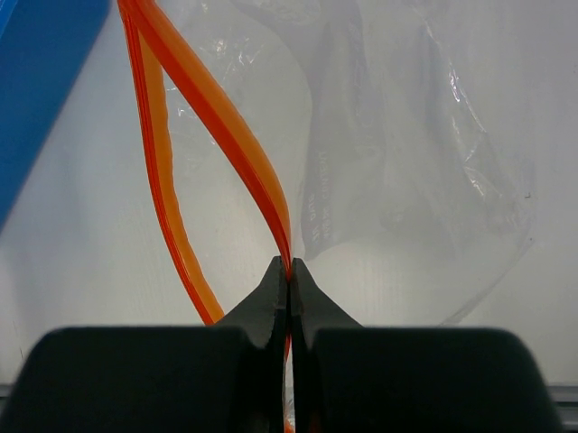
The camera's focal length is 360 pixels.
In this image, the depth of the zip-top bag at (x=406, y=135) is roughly 12.4 in.
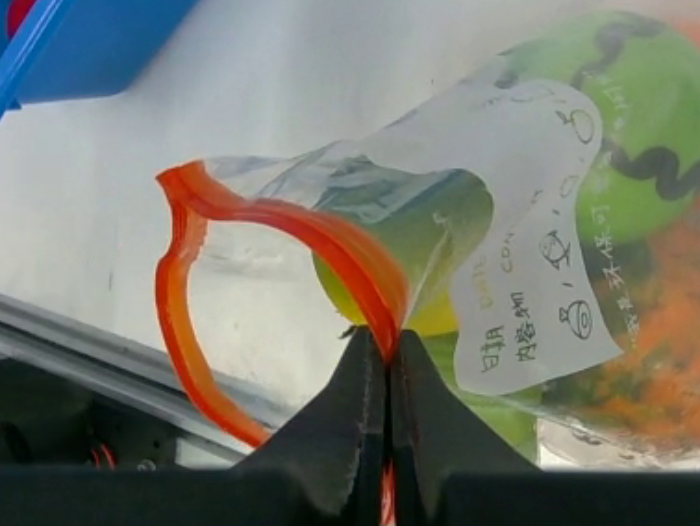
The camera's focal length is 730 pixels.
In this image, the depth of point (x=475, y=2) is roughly 15.4 in.
